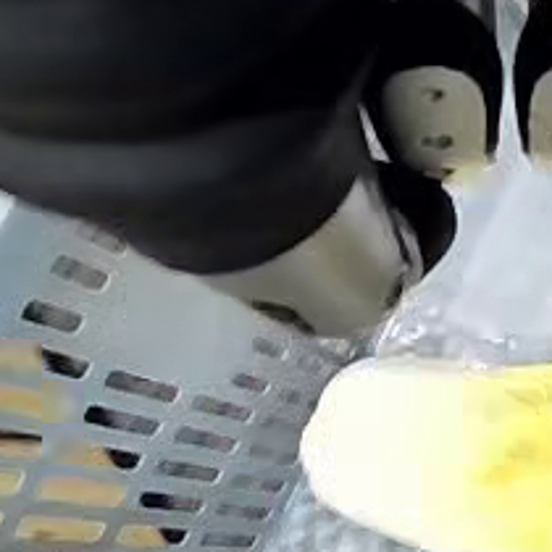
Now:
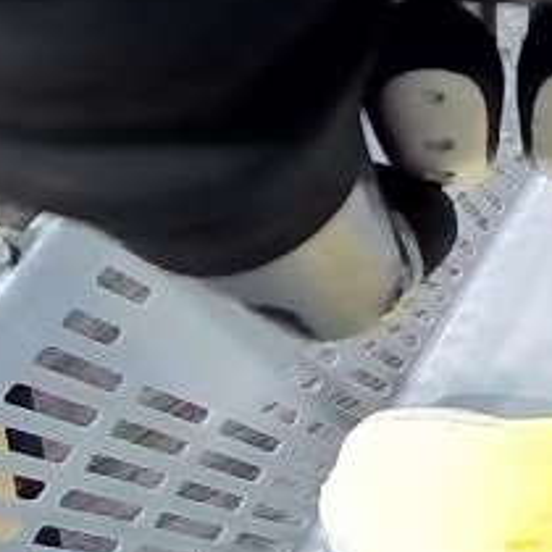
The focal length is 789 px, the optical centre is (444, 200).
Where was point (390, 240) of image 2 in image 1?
on the gripper
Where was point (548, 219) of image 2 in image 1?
out of view
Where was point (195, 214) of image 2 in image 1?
on the gripper
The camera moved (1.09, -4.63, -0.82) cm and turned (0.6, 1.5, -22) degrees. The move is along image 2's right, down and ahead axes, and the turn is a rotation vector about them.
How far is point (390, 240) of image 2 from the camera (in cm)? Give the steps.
In image 1: it moves with the camera, so can't triangulate
Estimated depth: about 10.2 cm
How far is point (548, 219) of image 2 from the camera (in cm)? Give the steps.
In image 1: out of view, so can't triangulate
Estimated depth: about 38.0 cm
